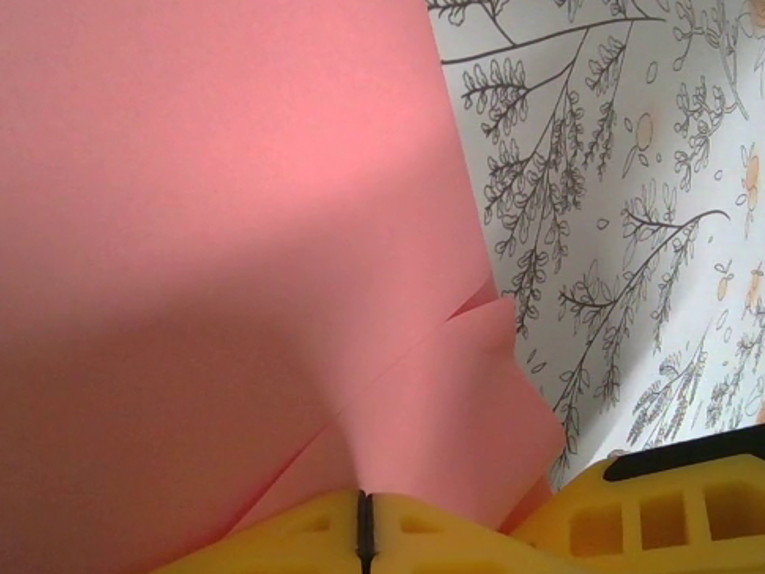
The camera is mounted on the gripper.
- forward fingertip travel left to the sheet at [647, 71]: 8.4 centimetres
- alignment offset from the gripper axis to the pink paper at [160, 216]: left by 2.3 centimetres and up by 5.1 centimetres
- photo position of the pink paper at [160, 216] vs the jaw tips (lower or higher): higher
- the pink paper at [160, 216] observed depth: 6.6 centimetres
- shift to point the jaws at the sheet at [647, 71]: right by 6.8 centimetres and up by 5.7 centimetres
